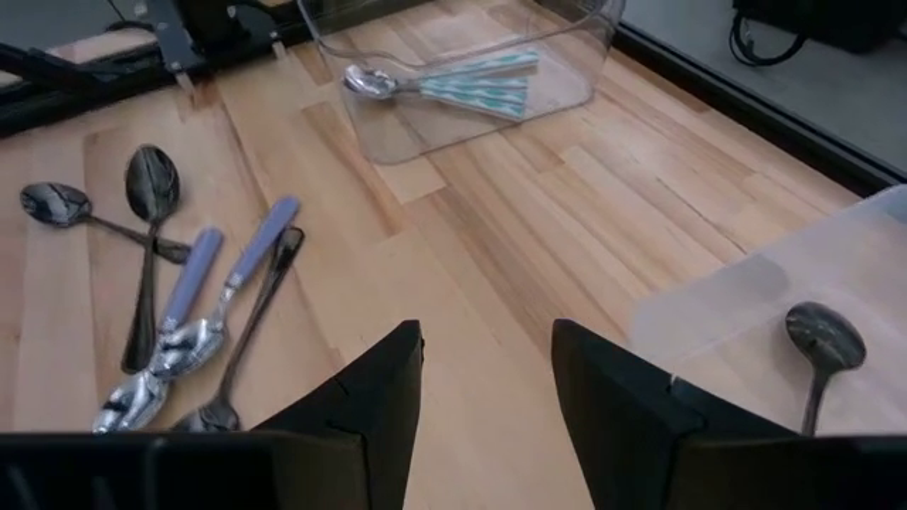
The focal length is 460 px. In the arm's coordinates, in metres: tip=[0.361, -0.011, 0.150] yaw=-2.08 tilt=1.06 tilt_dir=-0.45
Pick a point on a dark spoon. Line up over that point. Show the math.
Dark spoon: at (821, 340)
Spot straight below the gripper: (498, 497)
Offset right in the image ≈ 0.190 m
Offset up in the image ≈ 0.076 m
Image right, in the arm's axes = (cos(yaw), sin(yaw)) = (cos(-2.08), sin(-2.08)) = (-0.487, -0.873)
Image up, in the arm's axes = (-sin(yaw), cos(yaw)) = (0.873, -0.487)
Move = offset right × image right + offset up × image up = 0.190 × (-0.487, -0.873) + 0.076 × (0.873, -0.487) = (-0.026, -0.203) m
Goal = tip + move = (0.361, -0.011) + (-0.026, -0.203) = (0.335, -0.214) m
Distance to move = √((-0.026)² + (-0.203)²) = 0.205 m
Lined up before moving (within 0.02 m)? 0.205 ≥ 0.02, so no
